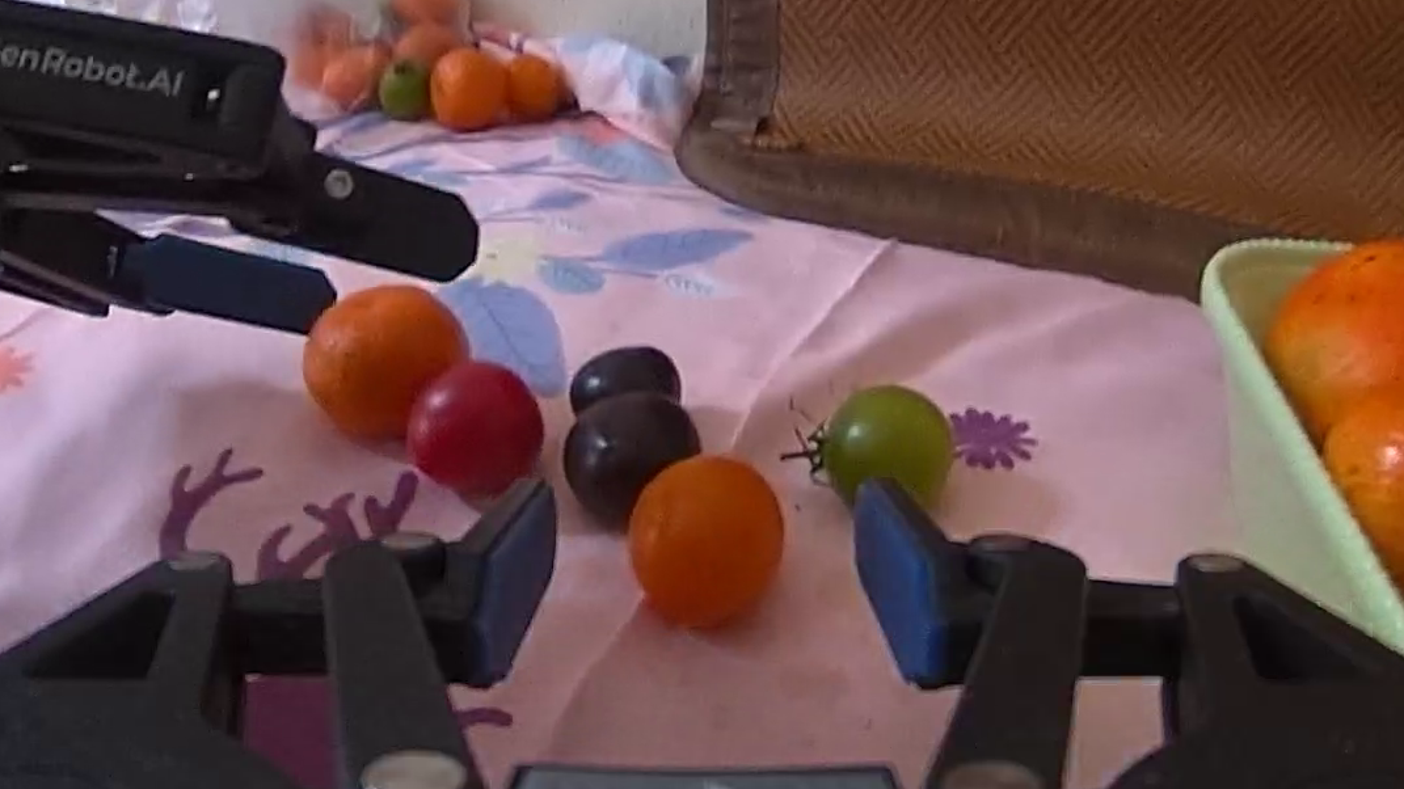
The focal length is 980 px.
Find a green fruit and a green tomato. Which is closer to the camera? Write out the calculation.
Green fruit: at (405, 92), depth: about 44.5 cm
Green tomato: at (886, 430), depth: about 20.4 cm
Depths: 20.4 < 44.5
Closer to the camera: green tomato
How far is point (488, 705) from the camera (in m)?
0.162
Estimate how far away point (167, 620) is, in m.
0.075
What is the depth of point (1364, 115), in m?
0.323
